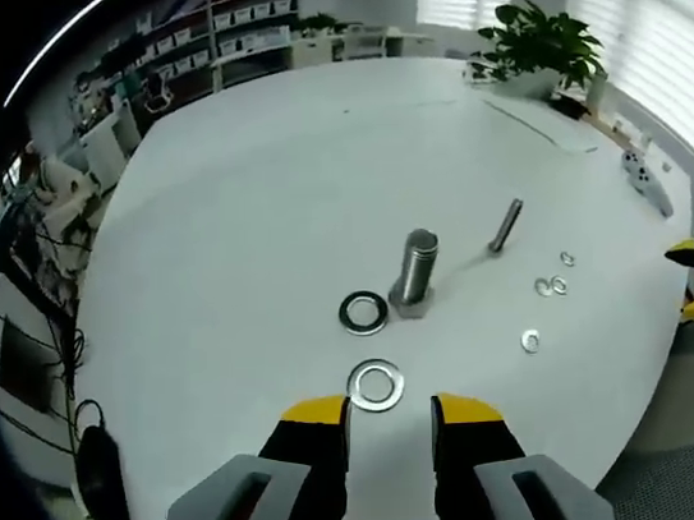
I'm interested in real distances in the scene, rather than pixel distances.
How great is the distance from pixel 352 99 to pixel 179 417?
58.7 cm

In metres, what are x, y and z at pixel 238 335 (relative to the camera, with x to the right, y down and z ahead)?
(-0.087, 0.057, 0.196)

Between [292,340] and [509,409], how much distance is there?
164 mm

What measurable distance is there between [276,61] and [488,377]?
352.5 cm

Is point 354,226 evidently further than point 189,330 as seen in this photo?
Yes

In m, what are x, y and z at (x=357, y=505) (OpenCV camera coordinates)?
(-0.001, 0.148, 0.114)

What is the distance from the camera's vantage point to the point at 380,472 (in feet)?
0.418

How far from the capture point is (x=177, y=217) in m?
0.301

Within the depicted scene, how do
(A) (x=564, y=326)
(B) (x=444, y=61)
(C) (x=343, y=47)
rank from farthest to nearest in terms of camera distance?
(C) (x=343, y=47) > (B) (x=444, y=61) > (A) (x=564, y=326)

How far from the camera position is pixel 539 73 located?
513mm

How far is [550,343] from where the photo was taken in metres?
0.161

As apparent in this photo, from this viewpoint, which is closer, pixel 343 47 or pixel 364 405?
pixel 364 405

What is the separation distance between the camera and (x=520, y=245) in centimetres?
22.4

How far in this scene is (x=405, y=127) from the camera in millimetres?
391

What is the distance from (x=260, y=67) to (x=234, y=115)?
9.540 feet

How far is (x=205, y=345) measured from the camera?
191 millimetres

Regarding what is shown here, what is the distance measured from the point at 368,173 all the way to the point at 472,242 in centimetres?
14.7

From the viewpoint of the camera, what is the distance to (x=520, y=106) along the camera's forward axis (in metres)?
0.515

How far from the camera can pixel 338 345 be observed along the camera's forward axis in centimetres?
18.4

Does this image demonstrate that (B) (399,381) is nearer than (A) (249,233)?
Yes

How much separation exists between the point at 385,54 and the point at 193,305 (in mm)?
3228

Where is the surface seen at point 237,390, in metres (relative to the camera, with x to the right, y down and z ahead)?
(-0.083, 0.091, 0.168)

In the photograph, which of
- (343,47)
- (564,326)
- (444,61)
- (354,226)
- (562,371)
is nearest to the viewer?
(562,371)
